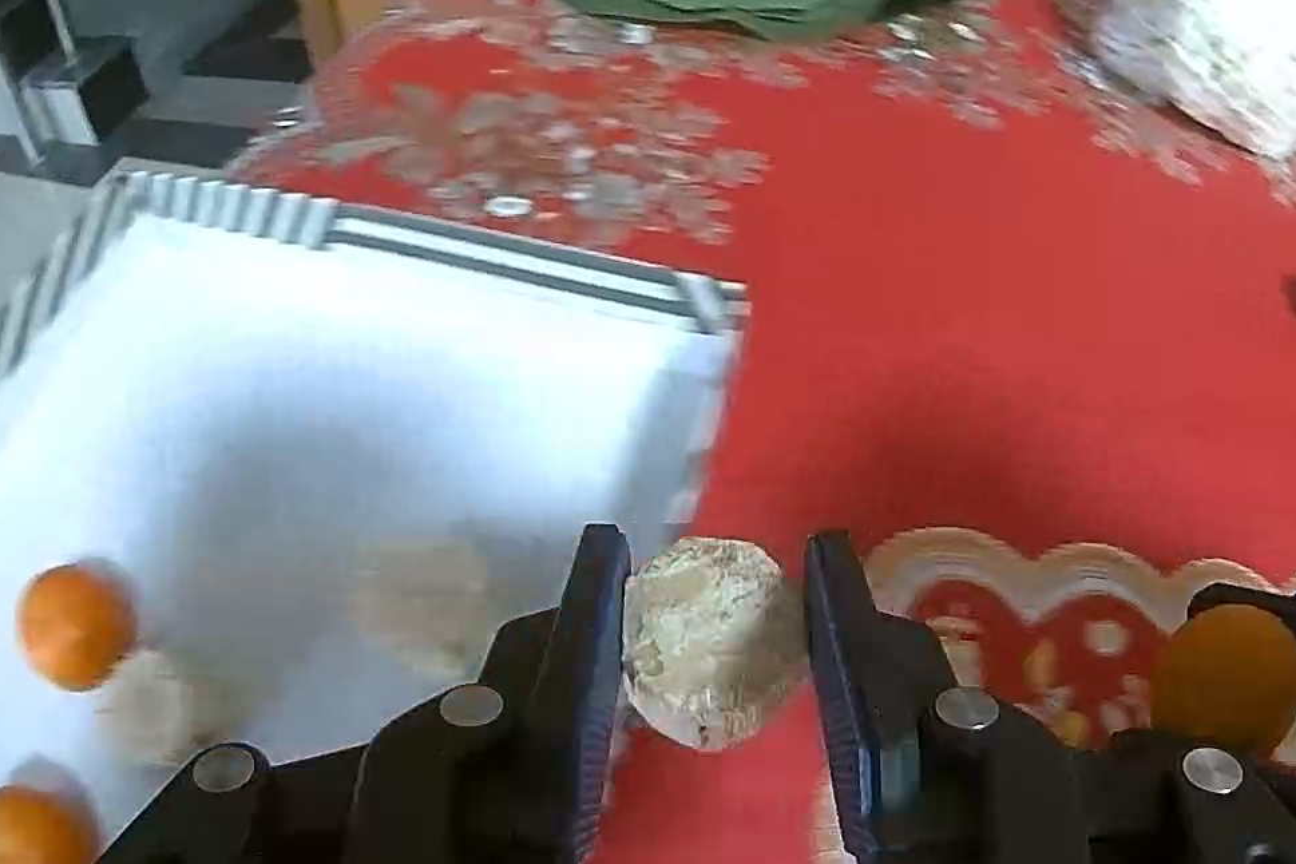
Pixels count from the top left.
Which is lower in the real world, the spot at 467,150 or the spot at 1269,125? the spot at 467,150
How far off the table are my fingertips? 67 millimeters
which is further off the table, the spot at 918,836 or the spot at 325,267 the spot at 918,836
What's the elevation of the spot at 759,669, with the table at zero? 78 millimeters
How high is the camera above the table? 190 millimeters
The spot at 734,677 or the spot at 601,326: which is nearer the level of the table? the spot at 601,326
